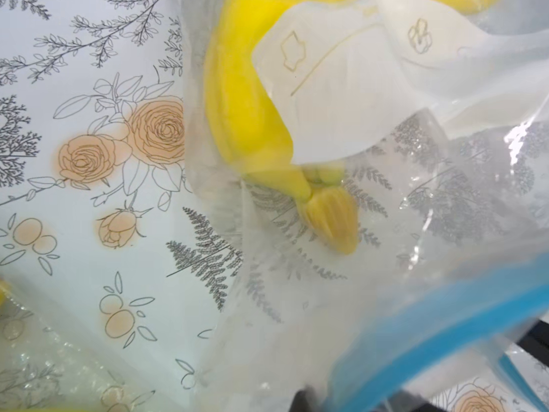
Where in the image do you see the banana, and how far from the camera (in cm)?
(248,72), 14.7 cm

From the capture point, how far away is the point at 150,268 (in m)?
0.180

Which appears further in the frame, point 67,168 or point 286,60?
point 67,168

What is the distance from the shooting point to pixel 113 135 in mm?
200

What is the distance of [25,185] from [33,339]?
7.1 centimetres

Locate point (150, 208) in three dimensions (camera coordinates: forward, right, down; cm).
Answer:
(19.0, -6.4, 0.2)

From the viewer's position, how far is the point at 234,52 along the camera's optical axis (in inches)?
5.87

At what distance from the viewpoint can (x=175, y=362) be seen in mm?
168

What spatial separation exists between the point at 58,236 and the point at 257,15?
0.138 meters

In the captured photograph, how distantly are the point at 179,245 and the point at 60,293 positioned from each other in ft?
0.184

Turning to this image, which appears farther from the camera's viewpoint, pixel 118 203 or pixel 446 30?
pixel 118 203

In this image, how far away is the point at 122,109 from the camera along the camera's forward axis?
0.205 meters

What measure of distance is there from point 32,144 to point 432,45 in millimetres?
199

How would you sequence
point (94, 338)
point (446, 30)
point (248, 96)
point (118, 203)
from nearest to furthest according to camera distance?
point (446, 30), point (248, 96), point (94, 338), point (118, 203)

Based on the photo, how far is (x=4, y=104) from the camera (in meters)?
0.198

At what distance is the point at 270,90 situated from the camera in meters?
0.139

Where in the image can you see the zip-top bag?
[507, 166]

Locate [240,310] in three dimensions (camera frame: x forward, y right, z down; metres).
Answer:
(0.178, -0.016, 0.051)

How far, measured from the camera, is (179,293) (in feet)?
0.585
